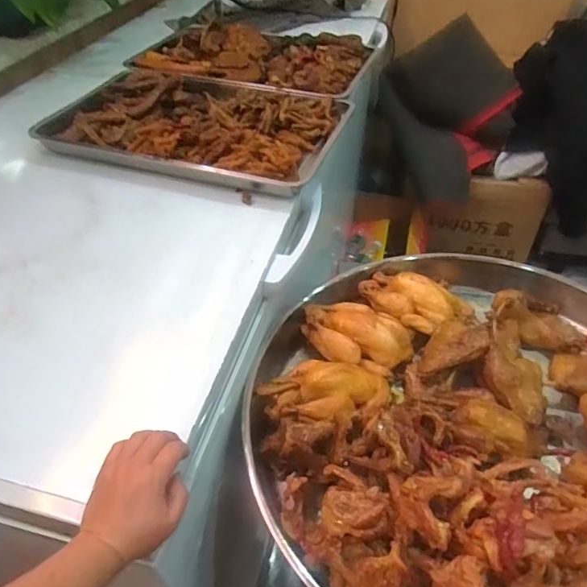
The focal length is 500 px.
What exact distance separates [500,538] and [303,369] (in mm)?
365

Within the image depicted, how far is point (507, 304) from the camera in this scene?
2.799 feet

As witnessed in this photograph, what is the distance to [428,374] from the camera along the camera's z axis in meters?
0.789

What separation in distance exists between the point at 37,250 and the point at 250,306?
0.362 meters

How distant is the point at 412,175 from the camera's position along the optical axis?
76.50 inches

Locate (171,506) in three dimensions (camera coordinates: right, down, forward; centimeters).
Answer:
(-11.7, 20.5, 47.9)

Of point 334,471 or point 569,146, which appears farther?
point 569,146

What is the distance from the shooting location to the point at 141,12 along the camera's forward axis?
6.555ft

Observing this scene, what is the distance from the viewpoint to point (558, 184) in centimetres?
188.6

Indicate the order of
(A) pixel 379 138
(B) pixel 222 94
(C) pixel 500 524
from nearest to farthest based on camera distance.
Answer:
(C) pixel 500 524 → (B) pixel 222 94 → (A) pixel 379 138

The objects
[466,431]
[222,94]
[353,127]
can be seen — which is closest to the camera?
[466,431]

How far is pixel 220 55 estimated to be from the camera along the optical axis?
138.6 centimetres

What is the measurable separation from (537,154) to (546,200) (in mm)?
189

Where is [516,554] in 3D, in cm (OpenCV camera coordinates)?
(21.3, 24.9, 47.5)

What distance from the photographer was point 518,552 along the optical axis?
1.562 feet

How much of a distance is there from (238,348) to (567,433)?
501 millimetres

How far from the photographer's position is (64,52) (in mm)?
1571

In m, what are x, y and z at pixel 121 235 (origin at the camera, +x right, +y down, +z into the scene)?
(-0.294, -0.099, 0.855)

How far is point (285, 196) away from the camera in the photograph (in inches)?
35.74

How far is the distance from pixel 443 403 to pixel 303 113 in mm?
675

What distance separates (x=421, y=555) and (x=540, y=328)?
1.594ft
